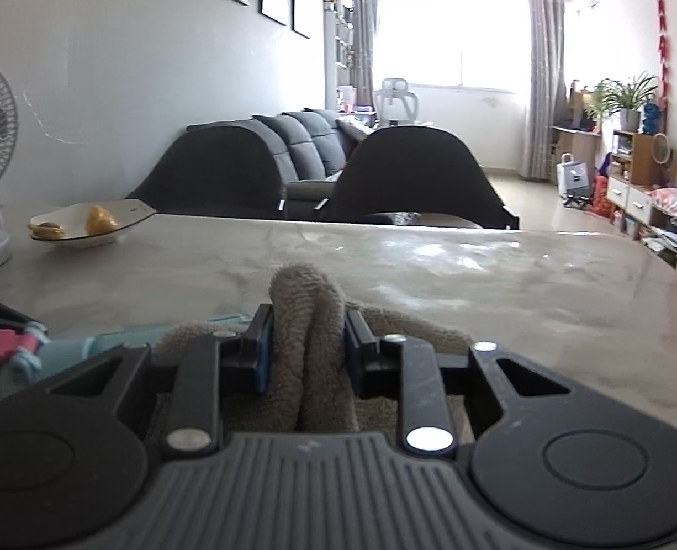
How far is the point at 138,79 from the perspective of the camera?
1042mm

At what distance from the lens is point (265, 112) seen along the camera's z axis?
2.192 metres

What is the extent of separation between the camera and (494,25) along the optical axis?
145.71 inches

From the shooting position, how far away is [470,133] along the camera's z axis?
14.041ft

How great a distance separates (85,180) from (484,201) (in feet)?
3.514

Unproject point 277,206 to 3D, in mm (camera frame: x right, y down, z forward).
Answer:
(-150, -168, 996)

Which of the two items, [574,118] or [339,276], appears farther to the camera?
[574,118]

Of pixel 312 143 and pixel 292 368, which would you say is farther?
pixel 312 143

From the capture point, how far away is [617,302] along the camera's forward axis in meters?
0.304

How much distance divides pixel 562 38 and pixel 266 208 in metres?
4.488

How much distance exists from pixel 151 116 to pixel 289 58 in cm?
165.3

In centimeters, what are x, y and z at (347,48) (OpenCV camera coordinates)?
(12.2, -239.2, 388.8)

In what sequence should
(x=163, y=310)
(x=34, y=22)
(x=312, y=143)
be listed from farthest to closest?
(x=312, y=143) > (x=34, y=22) > (x=163, y=310)

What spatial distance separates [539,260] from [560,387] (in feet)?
1.200

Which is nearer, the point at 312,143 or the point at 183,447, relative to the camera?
the point at 183,447

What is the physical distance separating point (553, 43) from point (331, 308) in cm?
497.9

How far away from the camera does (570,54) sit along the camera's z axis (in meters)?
3.631

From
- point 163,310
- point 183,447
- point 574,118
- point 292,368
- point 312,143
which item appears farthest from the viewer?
point 574,118

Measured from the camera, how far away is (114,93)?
94.8cm

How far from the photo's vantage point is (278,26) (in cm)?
218.5

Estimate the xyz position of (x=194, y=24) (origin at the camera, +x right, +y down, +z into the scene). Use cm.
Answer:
(-54.1, -94.5, 127.7)

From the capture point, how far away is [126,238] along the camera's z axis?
1.511ft

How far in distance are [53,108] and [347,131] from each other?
2646 millimetres
